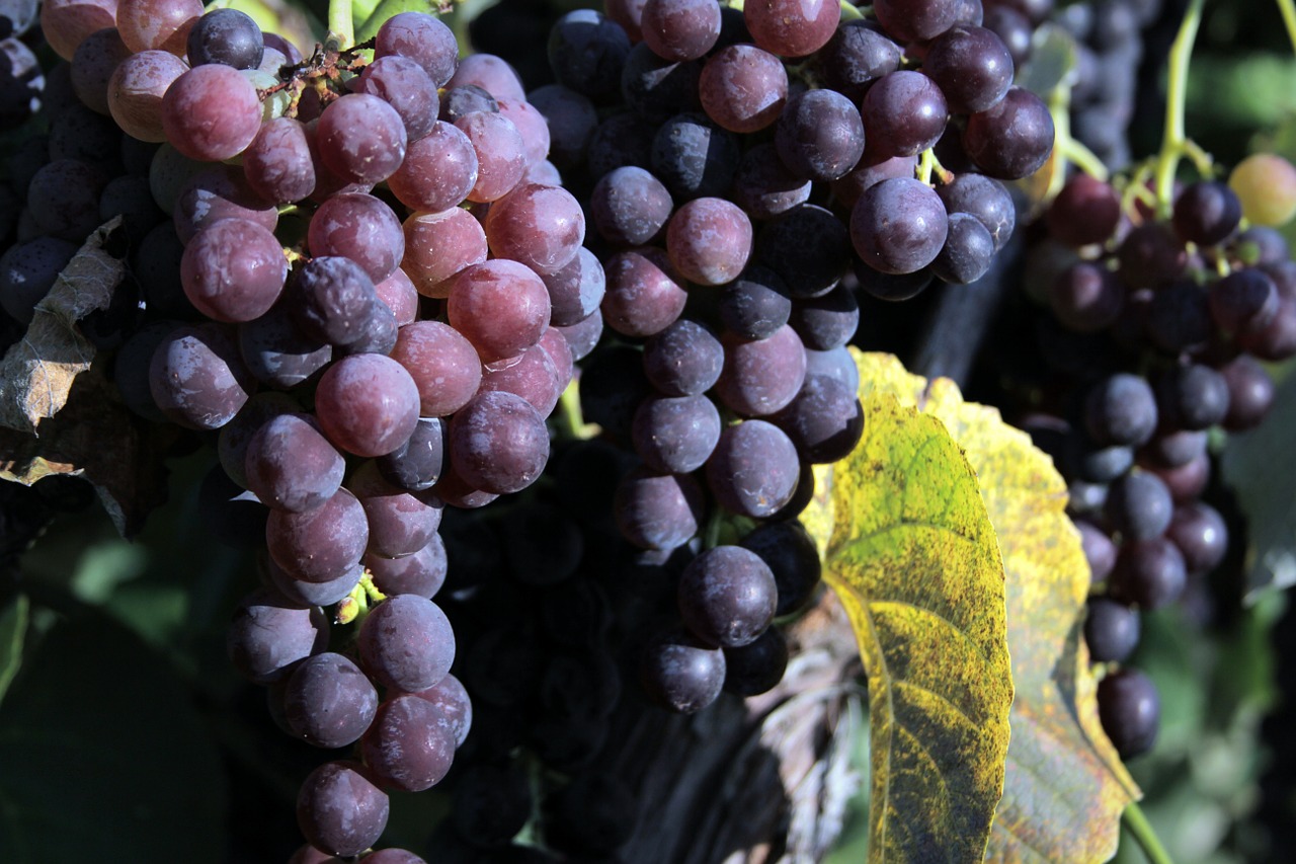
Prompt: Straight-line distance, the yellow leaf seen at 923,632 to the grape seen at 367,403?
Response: About 4 inches.

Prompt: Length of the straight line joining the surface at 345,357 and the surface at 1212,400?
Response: It comes to 8 inches.

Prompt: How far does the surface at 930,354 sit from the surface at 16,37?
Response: roughly 8 inches

